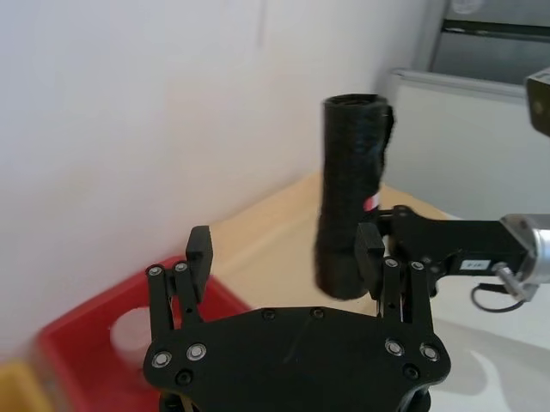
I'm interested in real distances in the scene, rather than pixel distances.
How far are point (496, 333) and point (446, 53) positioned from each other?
805mm

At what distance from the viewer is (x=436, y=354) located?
105 mm

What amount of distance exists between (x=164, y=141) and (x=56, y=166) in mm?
119

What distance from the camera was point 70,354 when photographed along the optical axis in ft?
1.20

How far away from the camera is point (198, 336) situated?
112mm

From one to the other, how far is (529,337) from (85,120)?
62.2cm

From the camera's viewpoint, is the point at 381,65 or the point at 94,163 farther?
the point at 381,65

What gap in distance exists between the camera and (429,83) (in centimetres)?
75.7

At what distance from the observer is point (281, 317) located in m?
0.12

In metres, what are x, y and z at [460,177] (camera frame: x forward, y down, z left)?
(0.816, -0.073, -0.451)

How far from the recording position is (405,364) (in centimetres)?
10.1

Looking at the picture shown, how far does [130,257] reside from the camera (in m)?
0.41

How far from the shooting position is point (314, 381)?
0.10 meters

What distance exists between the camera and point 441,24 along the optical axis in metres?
0.94

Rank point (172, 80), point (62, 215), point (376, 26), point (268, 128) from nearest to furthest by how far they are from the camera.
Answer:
point (62, 215) < point (172, 80) < point (268, 128) < point (376, 26)

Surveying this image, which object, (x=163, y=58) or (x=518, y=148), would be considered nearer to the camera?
(x=163, y=58)

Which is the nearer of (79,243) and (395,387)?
(395,387)

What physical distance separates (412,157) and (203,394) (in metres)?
0.87

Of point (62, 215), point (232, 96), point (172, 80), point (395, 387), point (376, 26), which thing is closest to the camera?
point (395, 387)

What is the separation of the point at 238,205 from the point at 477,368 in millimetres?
407

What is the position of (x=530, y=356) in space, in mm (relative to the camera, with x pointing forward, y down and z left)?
(453, 202, -347)

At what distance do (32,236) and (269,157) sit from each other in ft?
1.19

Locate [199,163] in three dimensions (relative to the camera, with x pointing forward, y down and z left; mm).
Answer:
(450, -58, 99)
